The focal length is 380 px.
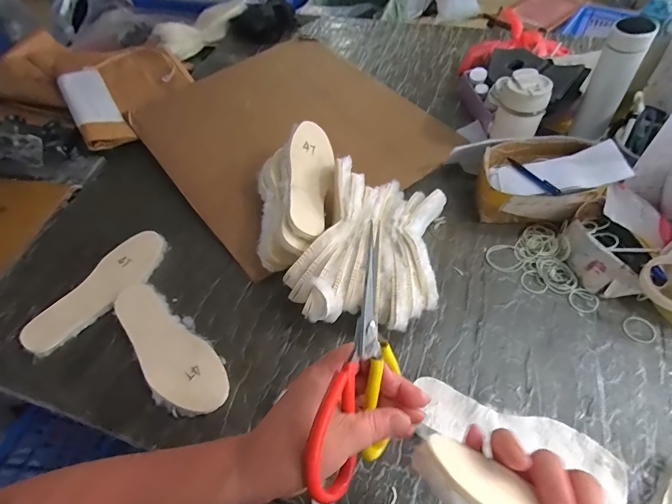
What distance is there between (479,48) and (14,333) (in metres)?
1.12

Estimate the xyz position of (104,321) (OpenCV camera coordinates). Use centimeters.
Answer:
(-38.4, 11.6, 63.0)

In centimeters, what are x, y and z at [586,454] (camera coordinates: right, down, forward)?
(30.7, 24.7, 46.5)

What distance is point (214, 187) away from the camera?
852 mm

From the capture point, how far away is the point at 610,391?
20.47 inches

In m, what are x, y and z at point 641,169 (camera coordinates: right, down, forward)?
(0.491, -0.132, 0.610)

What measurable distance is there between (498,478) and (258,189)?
0.60 meters

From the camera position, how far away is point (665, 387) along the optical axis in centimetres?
51.6

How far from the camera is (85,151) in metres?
0.86

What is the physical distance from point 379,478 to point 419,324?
0.22m

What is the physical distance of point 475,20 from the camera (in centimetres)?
223.9

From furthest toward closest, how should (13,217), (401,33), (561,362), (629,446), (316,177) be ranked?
1. (401,33)
2. (13,217)
3. (316,177)
4. (561,362)
5. (629,446)

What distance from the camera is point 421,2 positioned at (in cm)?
243.1

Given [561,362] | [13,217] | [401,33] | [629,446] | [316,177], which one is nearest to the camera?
[629,446]

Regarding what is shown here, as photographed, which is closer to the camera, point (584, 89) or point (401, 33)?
point (584, 89)

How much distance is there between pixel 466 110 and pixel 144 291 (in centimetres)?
78.6

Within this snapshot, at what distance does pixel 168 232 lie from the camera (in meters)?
0.73

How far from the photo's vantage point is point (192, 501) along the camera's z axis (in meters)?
0.25

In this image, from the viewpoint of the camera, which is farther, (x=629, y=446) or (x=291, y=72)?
(x=291, y=72)

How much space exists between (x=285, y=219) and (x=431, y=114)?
1.616 ft

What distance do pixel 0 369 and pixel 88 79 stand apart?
67.7cm

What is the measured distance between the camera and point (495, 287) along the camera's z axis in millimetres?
628

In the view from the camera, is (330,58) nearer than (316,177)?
No
